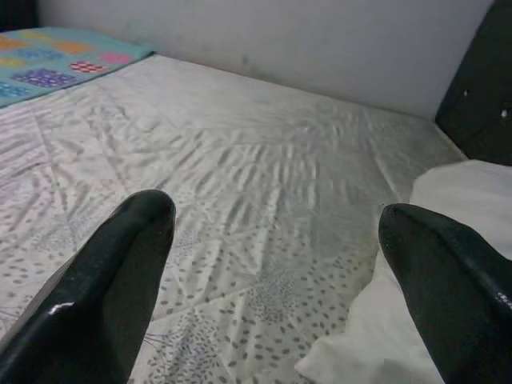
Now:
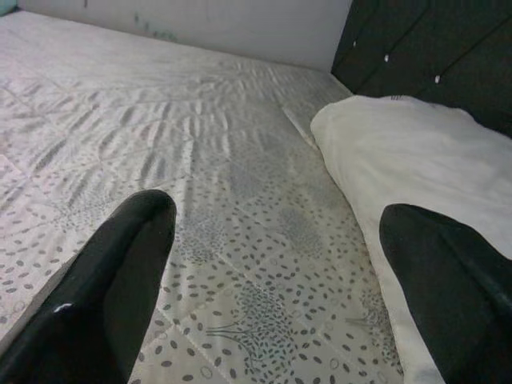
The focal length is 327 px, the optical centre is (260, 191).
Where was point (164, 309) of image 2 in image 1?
[229, 365]
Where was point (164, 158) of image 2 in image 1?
[251, 204]
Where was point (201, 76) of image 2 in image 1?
[296, 119]
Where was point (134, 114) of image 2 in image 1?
[230, 155]
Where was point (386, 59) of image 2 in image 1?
[502, 115]
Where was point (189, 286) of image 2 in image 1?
[255, 346]
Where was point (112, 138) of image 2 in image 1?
[208, 178]
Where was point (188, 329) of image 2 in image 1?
out of view
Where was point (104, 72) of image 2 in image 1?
[210, 112]
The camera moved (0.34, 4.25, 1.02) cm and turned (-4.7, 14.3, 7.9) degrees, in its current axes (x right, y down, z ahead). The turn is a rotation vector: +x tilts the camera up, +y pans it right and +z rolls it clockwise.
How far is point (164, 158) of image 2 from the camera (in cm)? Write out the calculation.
Match in image 1: (251, 204)
Lens distortion: small
With the camera's turn undone = (251, 204) rotated by (4.7, -14.3, -7.9) degrees = (167, 184)
Disparity in y = 184 - 158 = 26 px
Pixels from centre = 184 - 191 = -7 px
Depth = (focal length × move down - pixels from centre × move ahead) / disparity = (327 × 4.25 - (-7) × 1.02) / 26 = (1389.75 - (-7.14)) / 26 = 1396.89 / 26 = 53.7 cm
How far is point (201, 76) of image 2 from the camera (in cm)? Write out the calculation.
Match in image 1: (296, 119)
Lens distortion: small
With the camera's turn undone = (296, 119) rotated by (4.7, -14.3, -7.9) degrees = (202, 91)
Disparity in y = 91 - 76 = 15 px
Pixels from centre = 91 - 191 = -100 px
Depth = (focal length × move down - pixels from centre × move ahead) / disparity = (327 × 4.25 - (-100) × 1.02) / 15 = (1389.75 - (-102)) / 15 = 1491.75 / 15 = 99.5 cm
